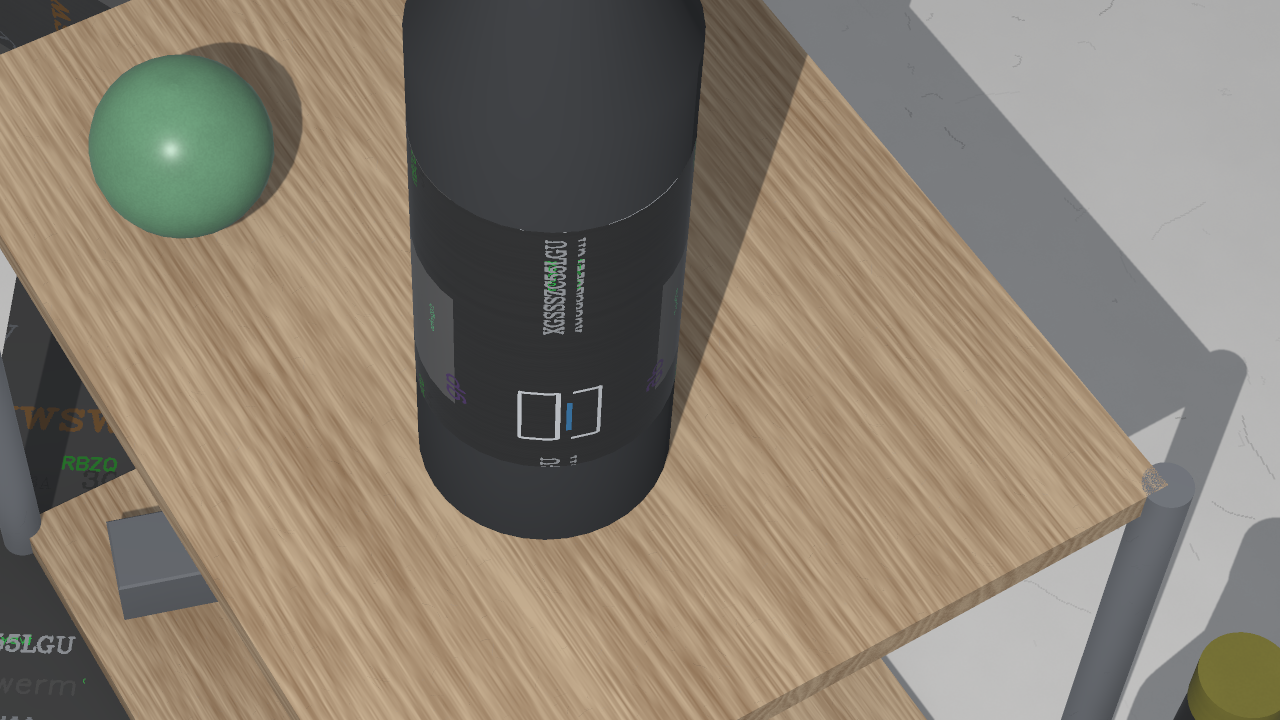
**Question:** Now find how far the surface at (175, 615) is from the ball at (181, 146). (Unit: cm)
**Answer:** 32 centimeters

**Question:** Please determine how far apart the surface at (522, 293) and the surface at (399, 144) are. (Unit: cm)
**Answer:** 20 centimeters

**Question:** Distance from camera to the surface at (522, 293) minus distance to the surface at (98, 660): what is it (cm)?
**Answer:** -38 centimeters

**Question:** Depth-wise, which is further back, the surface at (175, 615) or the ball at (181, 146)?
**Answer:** the surface at (175, 615)

